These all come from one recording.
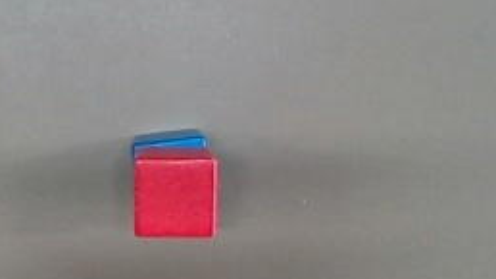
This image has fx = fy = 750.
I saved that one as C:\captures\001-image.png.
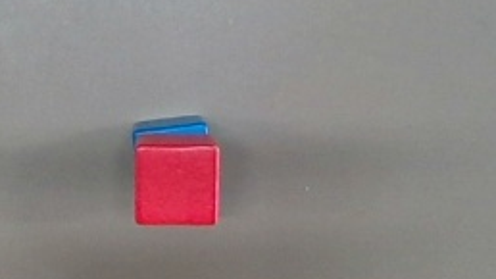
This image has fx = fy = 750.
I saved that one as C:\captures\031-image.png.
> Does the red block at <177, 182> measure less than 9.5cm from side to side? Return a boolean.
true
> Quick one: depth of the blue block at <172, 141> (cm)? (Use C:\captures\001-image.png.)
Depth: 49.9cm.
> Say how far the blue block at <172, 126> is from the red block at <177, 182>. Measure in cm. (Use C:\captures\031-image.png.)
Around 6.2cm, point to point.
